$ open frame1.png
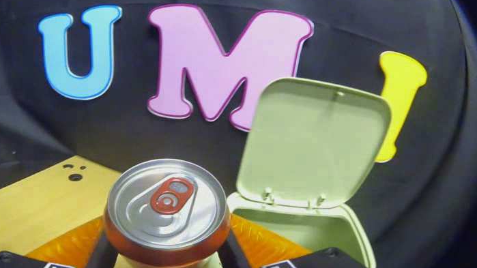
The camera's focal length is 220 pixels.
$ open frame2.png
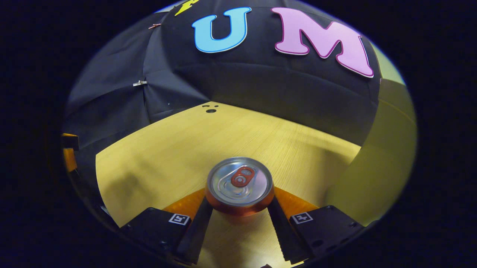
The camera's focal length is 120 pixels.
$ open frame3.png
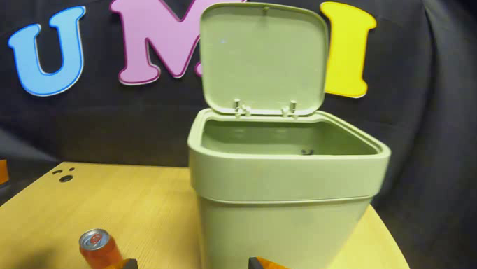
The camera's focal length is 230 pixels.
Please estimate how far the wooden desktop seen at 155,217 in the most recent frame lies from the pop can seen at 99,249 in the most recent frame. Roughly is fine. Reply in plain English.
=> I'd say 24 cm.
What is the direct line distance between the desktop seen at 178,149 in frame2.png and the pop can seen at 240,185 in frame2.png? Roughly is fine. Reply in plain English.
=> The distance is about 31 cm.
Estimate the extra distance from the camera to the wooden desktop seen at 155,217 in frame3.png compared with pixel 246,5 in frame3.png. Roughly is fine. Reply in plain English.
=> That's about 19 cm.
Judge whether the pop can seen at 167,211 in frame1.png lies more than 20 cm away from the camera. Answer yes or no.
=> no
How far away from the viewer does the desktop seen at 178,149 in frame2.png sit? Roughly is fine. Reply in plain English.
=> Depth: 33 cm.
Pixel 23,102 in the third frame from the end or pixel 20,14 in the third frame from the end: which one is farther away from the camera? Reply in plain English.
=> It's pixel 23,102 in the third frame from the end.
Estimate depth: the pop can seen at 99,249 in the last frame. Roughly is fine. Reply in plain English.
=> It's about 23 cm away.
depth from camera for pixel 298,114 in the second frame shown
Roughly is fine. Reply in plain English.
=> 46 cm, roughly.
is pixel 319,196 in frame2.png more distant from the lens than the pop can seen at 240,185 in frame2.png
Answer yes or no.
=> yes
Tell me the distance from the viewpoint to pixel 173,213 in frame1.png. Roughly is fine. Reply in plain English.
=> That's 8 cm.
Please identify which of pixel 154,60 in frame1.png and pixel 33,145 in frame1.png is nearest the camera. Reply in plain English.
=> The closer one is pixel 154,60 in frame1.png.
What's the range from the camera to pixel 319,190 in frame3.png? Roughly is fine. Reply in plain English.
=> It's roughly 18 cm from the lens.
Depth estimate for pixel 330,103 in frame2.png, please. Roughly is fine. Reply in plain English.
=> Its depth is about 33 cm.
